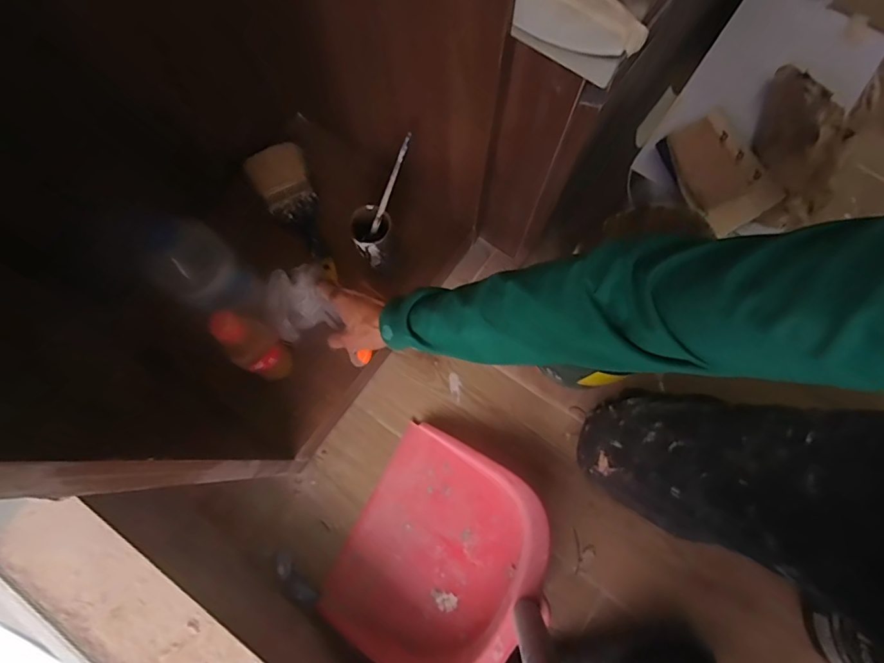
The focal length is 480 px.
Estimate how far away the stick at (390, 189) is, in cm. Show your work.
Endpoints: (409, 132), (371, 236)
Actual size ≈ 13.3 cm
Size in pixels = √((409 - 371)² + (236 - 132)²) = 111 px
Depth = focal length · actual size / size in pixels = 480 · 13.3 / 111 = 57.5 cm
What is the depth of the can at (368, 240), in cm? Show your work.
Endpoints: (376, 205), (371, 266)
Actual size ≈ 8.1 cm
Size in pixels = √((376 - 371)² + (266 - 205)²) = 61 px
Depth = focal length · actual size / size in pixels = 480 · 8.1 / 61 = 63.7 cm
